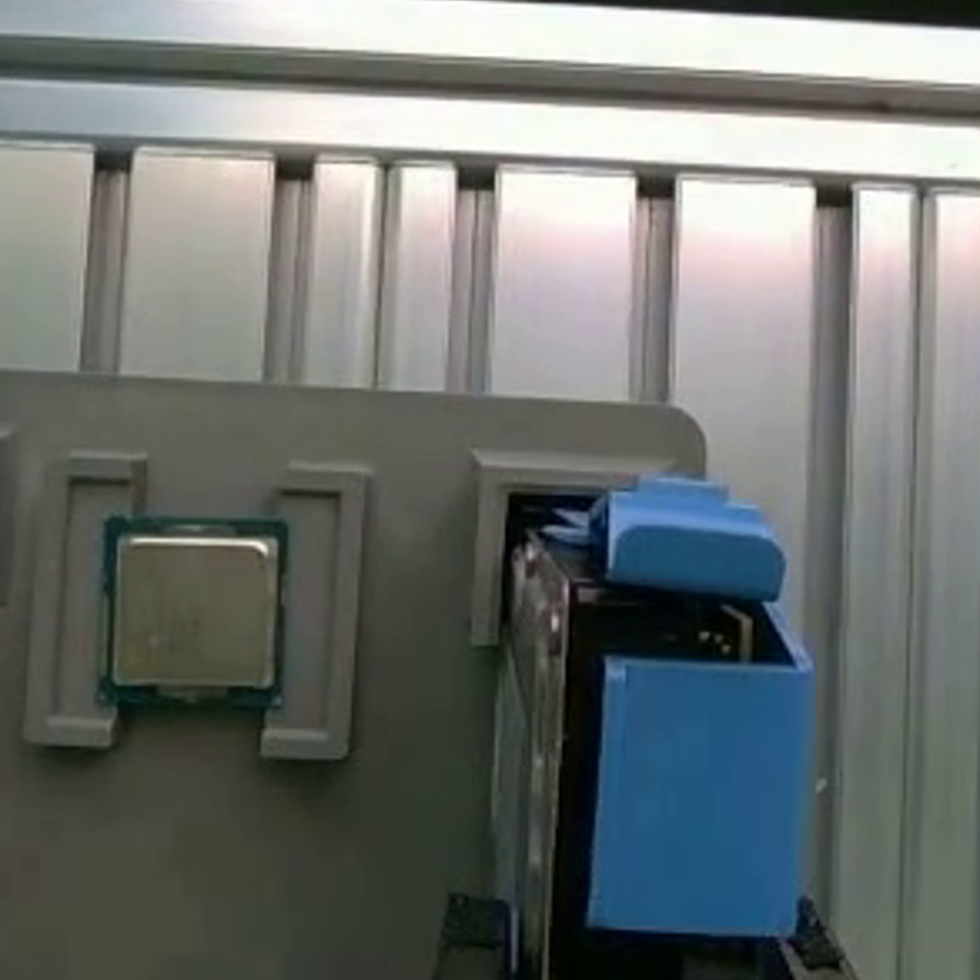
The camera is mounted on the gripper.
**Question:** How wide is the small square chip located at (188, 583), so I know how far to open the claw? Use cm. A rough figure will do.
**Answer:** 3cm

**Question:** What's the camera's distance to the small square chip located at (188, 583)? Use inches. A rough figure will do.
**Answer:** 10in

